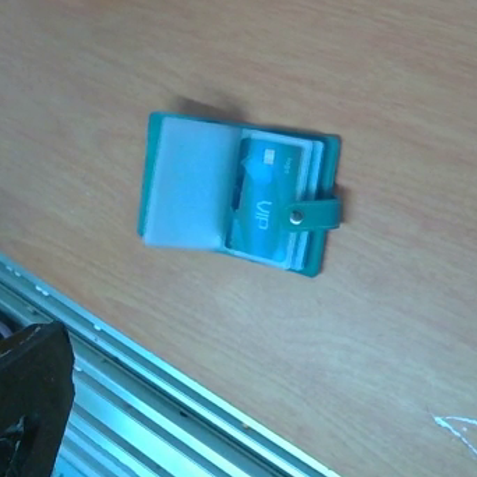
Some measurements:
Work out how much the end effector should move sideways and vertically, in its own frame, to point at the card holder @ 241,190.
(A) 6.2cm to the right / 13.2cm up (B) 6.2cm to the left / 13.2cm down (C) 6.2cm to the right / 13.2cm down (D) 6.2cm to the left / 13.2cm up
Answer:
(B) 6.2cm to the left / 13.2cm down
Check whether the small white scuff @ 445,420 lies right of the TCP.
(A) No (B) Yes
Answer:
(B) Yes
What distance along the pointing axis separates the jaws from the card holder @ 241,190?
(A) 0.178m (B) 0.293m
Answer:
(B) 0.293m
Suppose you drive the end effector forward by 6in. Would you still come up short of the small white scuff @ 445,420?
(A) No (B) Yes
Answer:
(B) Yes
